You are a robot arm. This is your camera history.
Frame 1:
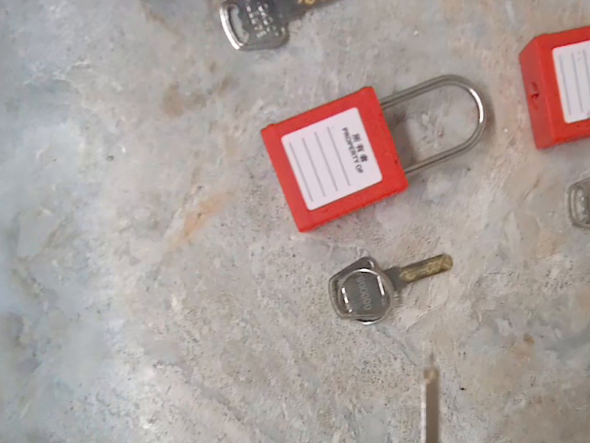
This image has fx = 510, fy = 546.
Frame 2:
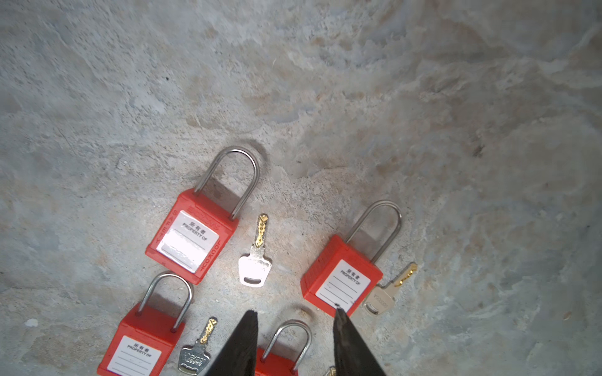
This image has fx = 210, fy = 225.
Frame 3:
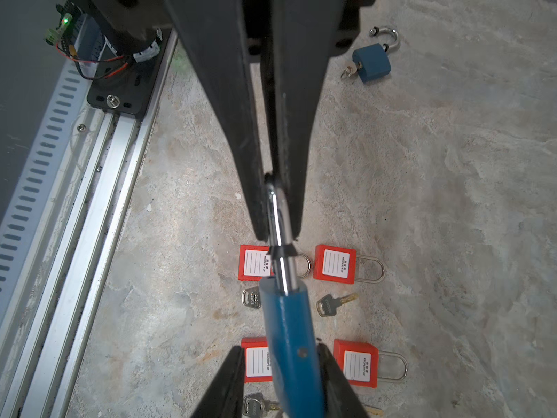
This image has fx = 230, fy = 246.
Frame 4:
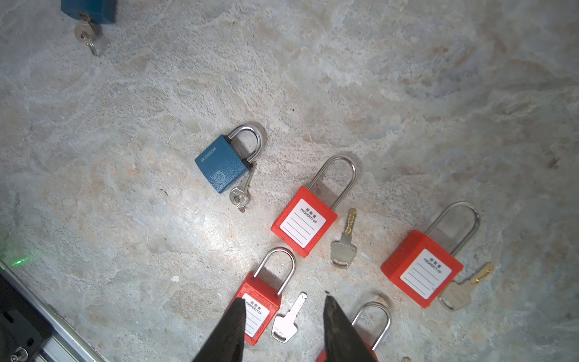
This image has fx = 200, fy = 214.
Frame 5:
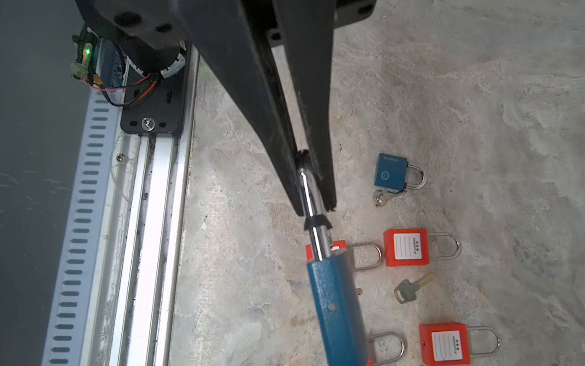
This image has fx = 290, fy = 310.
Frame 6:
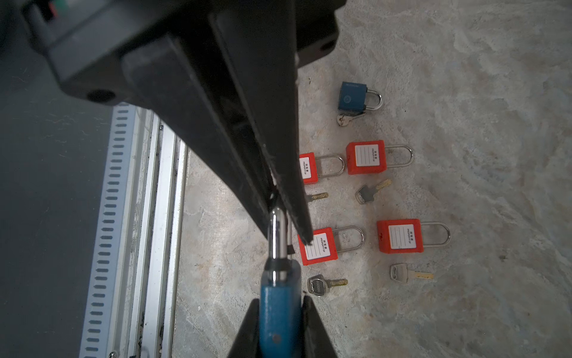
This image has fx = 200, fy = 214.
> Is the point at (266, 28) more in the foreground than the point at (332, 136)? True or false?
True.
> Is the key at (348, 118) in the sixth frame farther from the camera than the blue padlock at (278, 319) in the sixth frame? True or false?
True.
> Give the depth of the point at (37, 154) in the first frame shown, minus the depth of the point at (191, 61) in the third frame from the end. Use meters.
0.042 m.
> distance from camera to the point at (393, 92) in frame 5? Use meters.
0.395 m.
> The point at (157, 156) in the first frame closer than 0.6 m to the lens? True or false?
True.
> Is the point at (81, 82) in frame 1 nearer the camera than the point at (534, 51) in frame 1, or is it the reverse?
The point at (534, 51) in frame 1.
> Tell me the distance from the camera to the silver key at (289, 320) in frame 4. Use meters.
0.200 m.
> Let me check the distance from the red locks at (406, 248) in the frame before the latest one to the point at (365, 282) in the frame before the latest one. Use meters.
0.060 m.
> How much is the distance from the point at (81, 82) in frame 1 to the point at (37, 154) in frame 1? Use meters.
0.031 m.
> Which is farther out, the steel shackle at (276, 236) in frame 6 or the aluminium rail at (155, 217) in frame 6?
The aluminium rail.
